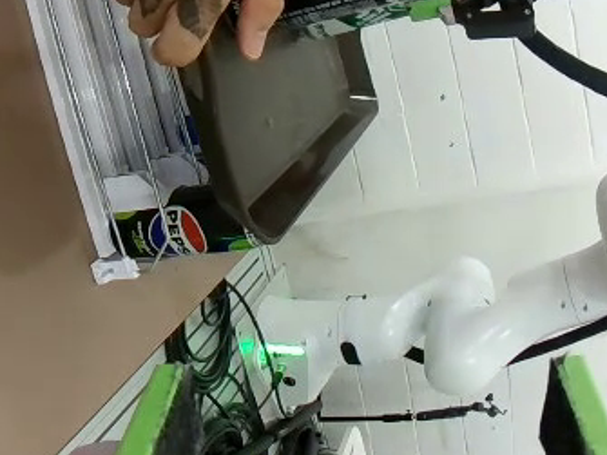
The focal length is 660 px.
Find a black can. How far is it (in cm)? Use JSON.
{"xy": [192, 225], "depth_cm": 49.9}
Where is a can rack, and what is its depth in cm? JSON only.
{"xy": [120, 107], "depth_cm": 57.8}
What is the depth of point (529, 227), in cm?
200.4
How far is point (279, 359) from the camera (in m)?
1.04
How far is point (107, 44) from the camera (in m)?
0.57
